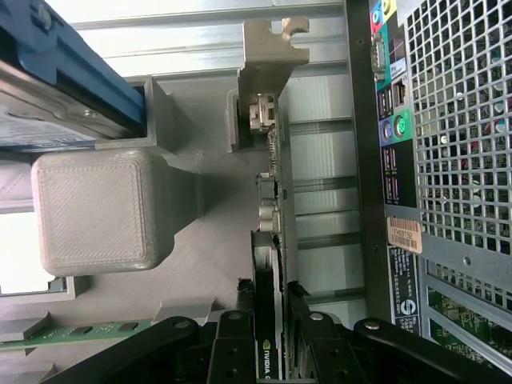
<question>From the surface at x=185, y=89, how far is the gpu at x=271, y=256?</question>
<answer>13.3cm</answer>
<question>What is the depth value of the surface at x=320, y=78?</question>
<answer>21.8cm</answer>
<question>I'd like to know the distance between the surface at x=390, y=90 and the surface at x=282, y=272.</question>
<answer>12.5cm</answer>
<question>41cm — is the surface at x=390, y=90 closer than that to the camera?</question>
<answer>yes</answer>
<question>What depth does the camera see the gpu at x=271, y=256 at?</question>
<answer>13.8cm</answer>
<question>How far is the surface at x=271, y=344 from the surface at x=320, y=78?</question>
<answer>17.2cm</answer>
<question>What depth does the camera see the surface at x=282, y=272 at?</question>
<answer>13.7cm</answer>
